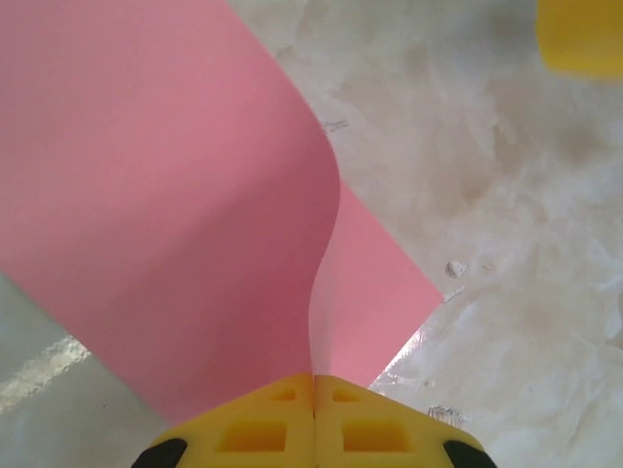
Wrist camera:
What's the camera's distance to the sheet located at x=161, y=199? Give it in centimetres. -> ~12.9 cm
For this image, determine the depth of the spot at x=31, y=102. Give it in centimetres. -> ~12.1 cm
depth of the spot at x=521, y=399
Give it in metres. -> ~0.162 m
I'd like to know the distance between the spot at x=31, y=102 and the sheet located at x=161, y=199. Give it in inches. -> ~1.8 in
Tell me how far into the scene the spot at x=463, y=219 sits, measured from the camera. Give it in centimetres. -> ~16.1 cm
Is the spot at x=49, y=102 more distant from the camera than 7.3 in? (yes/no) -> No
